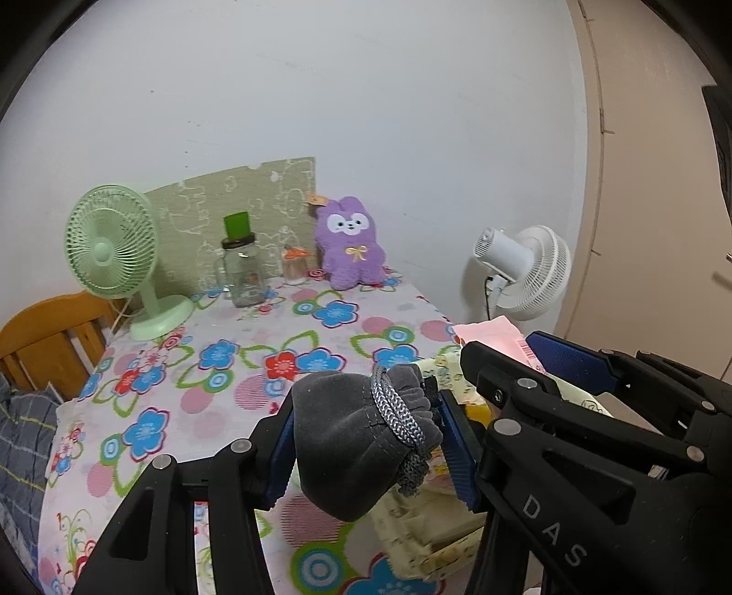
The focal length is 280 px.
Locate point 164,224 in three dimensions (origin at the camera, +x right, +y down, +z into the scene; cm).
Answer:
(-48.7, -22.8, 51.0)

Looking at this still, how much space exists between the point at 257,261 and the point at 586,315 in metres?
1.236

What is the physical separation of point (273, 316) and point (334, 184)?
34.7 centimetres

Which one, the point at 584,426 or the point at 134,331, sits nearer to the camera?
the point at 584,426

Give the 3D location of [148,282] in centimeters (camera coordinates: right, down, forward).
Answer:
(-46.6, -7.8, 45.6)

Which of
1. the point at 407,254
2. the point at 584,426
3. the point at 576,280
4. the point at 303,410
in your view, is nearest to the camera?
the point at 584,426

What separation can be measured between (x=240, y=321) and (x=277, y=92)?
1.692 feet

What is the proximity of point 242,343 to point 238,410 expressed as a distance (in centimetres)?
15.3

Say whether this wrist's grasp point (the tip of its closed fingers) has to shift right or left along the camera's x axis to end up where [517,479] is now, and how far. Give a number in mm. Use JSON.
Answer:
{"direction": "right", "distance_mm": 32}

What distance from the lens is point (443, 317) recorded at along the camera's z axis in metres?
0.485

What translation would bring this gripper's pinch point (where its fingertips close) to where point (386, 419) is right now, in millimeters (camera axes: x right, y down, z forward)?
(6, -3, -45)

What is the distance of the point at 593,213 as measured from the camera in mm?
792

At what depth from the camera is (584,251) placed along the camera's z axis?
89.2 centimetres

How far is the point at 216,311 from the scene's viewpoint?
53.3 centimetres

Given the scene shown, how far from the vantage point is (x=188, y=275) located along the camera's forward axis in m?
0.592

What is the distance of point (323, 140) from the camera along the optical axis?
55.2 cm

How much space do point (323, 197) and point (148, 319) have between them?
19.37 inches

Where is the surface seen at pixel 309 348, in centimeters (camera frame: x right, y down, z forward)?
(-9.1, 4.3, 42.4)

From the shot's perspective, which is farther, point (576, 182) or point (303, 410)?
point (576, 182)

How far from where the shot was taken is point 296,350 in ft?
1.370

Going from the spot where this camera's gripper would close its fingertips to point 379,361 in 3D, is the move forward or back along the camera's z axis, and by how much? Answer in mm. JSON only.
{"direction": "forward", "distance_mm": 260}

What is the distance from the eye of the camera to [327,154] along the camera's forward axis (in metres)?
0.572

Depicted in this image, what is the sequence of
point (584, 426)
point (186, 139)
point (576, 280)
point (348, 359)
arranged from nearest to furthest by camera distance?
point (584, 426), point (348, 359), point (186, 139), point (576, 280)

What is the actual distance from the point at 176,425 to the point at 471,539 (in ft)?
1.152

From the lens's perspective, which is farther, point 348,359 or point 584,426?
point 348,359

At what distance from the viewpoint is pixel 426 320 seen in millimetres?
480

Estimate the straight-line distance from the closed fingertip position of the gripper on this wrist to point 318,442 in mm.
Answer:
47
